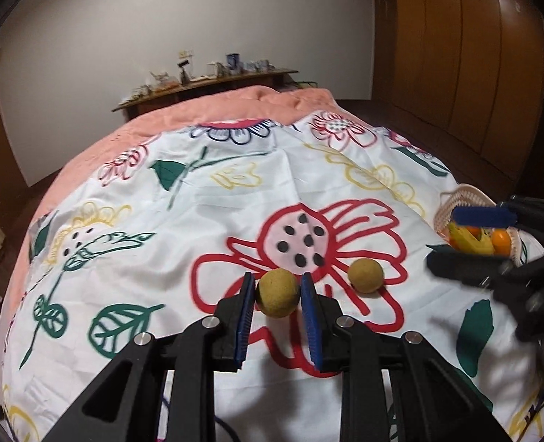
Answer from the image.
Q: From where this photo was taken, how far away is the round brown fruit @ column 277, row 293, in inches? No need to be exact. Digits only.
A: 4
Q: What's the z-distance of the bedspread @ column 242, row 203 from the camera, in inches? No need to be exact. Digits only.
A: 10
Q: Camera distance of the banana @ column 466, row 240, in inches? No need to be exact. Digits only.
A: 9
